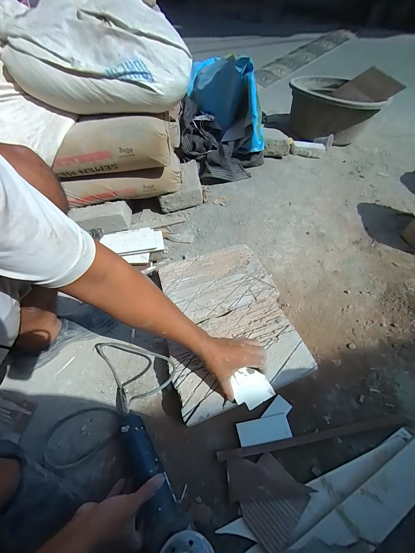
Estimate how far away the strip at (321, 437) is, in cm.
46.7
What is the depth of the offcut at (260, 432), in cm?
47.8
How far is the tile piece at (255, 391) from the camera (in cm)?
45.3
